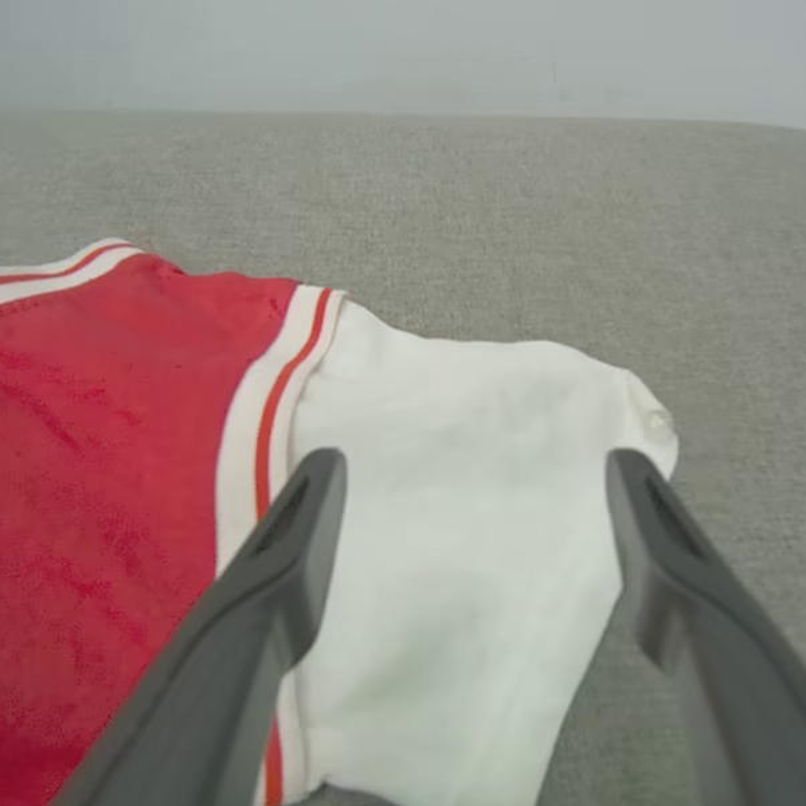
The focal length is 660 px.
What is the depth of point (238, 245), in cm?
25.3
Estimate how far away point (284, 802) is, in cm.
14.0
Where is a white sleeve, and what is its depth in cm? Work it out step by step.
Position in the image: (474, 429)
Endpoints: (372, 793), (514, 344)
Size in pixels = √((514 − 372)² + (793 − 344)²) = 471 px
Actual size ≈ 13.1 cm
Depth = focal length × actual size / size in pixels = 660 × 13.1 / 471 = 18.4 cm
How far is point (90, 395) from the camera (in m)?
0.190
